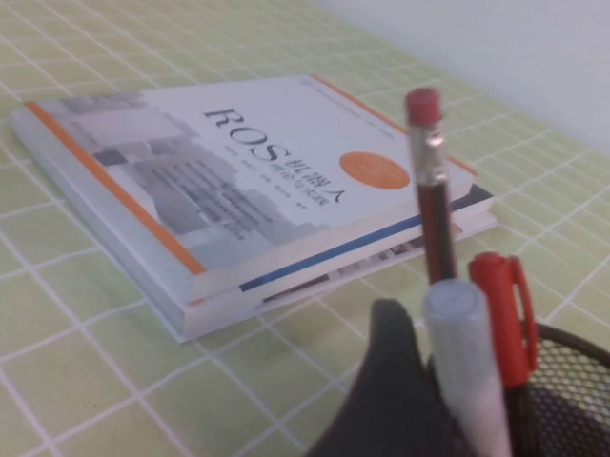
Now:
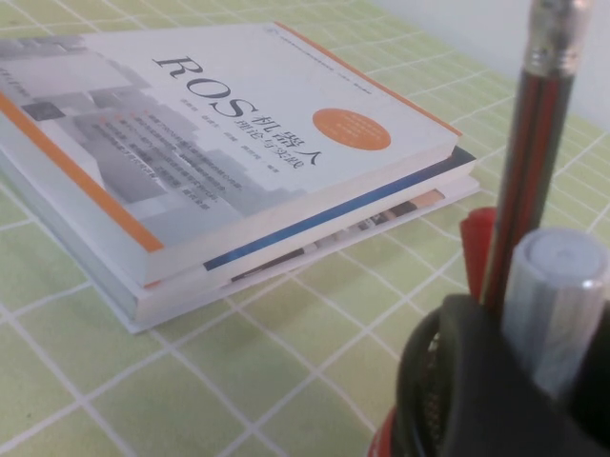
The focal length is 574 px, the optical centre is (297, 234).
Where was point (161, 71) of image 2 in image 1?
[208, 122]
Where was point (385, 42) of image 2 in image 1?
[415, 87]
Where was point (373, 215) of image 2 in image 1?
[391, 247]
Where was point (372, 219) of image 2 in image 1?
[391, 250]
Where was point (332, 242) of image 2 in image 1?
[354, 269]
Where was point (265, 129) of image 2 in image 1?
[296, 171]
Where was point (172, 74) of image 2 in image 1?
[217, 124]
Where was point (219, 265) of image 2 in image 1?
[253, 287]
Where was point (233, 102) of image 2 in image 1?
[269, 147]
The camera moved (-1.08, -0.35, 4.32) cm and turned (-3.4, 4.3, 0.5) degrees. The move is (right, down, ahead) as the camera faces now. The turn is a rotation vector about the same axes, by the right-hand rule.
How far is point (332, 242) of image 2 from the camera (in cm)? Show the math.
Same point in image 1: (354, 269)
Lens distortion: small
Corrected for the turn = (354, 269) rotated by (3.4, -4.3, -0.5) degrees = (311, 234)
Shift in x = 311 - 332 = -21 px
Pixels from centre = 311 - 297 = 14 px
Depth = (focal length * move right - pixels from centre * move ahead) / shift = (574 * (-1.08) - 14 * 4.32) / (-21) = (-619.92 - 60.48) / (-21) = -680.4 / (-21) = 32.4 cm
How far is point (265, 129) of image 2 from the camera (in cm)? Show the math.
Same point in image 1: (296, 171)
Lens distortion: small
Corrected for the turn = (296, 171) rotated by (3.4, -4.3, -0.5) degrees = (252, 136)
Shift in x = 252 - 265 = -13 px
Pixels from centre = 252 - 297 = -45 px
Depth = (focal length * move right - pixels from centre * move ahead) / shift = (574 * (-1.08) - (-45) * 4.32) / (-13) = (-619.92 - (-194.4)) / (-13) = -425.52 / (-13) = 32.7 cm
